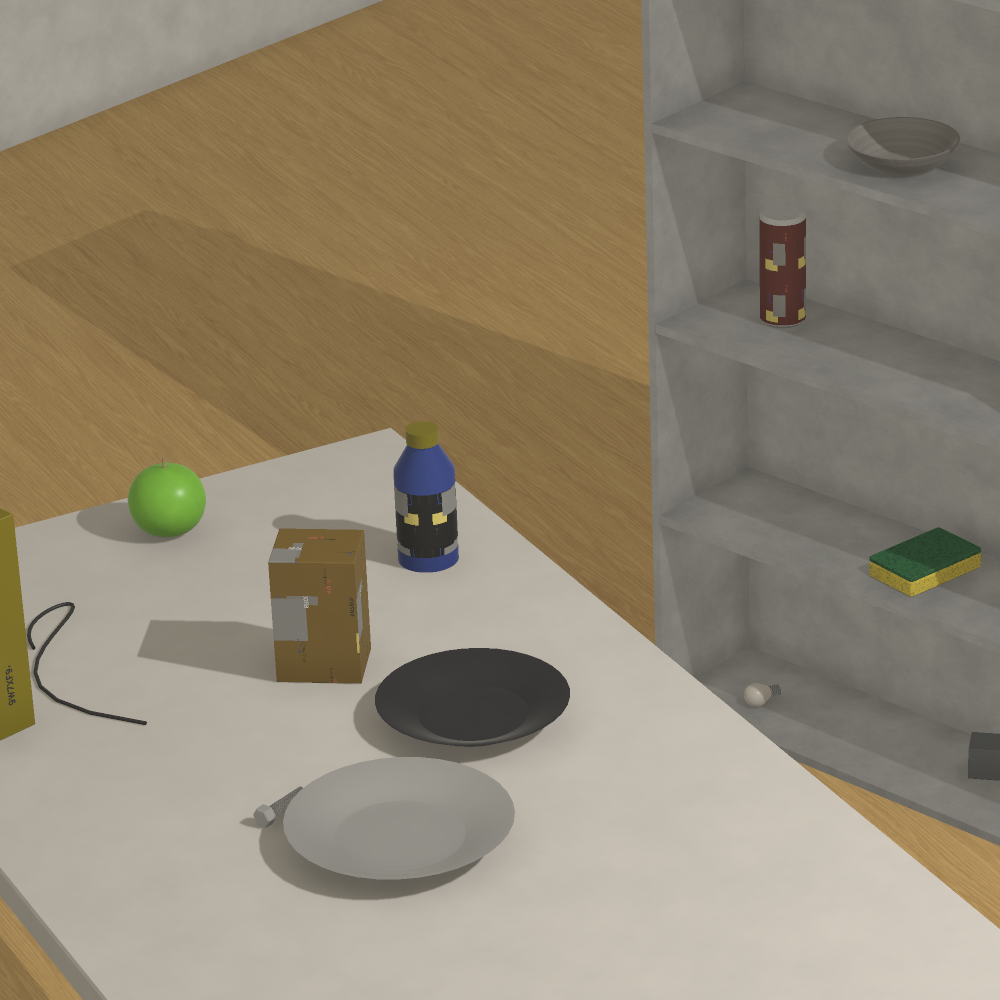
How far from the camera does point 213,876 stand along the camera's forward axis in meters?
3.13

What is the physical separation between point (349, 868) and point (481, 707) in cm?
28.2

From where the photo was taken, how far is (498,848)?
3.16 m

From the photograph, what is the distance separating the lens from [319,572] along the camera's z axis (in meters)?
3.35

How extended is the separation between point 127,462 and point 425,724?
2139 mm

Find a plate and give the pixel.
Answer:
[399,818]

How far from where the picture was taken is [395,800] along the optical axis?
3.22 m

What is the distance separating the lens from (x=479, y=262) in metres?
5.97

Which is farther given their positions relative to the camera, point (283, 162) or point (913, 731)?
point (283, 162)

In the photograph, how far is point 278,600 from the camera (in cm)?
337.1

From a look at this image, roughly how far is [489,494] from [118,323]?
2.665 feet

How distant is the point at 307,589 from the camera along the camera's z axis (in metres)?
3.36

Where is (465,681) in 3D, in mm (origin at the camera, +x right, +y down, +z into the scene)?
(-30, 156, 3386)

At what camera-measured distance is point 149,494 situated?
11.878 feet

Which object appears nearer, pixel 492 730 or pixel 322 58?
pixel 492 730

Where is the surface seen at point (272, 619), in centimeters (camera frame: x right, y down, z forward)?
(-19.6, 10.3, 338.0)

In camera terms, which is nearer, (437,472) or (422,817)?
(422,817)

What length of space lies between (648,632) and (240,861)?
1819 millimetres
